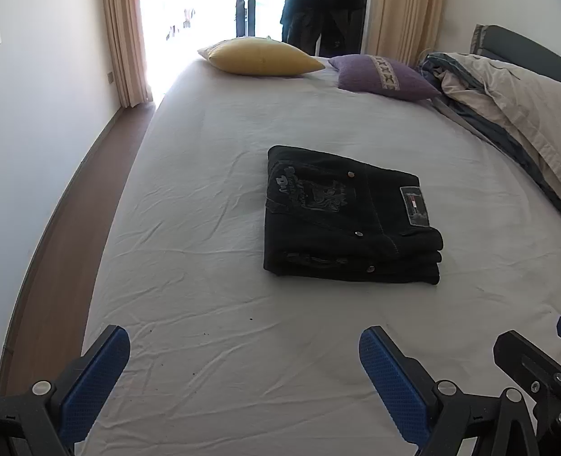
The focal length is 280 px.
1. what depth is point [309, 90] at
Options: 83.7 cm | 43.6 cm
83.7 cm
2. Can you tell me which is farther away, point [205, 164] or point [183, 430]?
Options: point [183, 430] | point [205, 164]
point [205, 164]
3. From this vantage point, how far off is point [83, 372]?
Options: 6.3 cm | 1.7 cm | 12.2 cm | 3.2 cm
6.3 cm
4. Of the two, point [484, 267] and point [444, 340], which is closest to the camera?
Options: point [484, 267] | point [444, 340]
point [444, 340]
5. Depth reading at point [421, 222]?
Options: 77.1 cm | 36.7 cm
36.7 cm
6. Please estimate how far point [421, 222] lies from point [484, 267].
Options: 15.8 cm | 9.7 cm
15.8 cm
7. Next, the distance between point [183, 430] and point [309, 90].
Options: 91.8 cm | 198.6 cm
91.8 cm
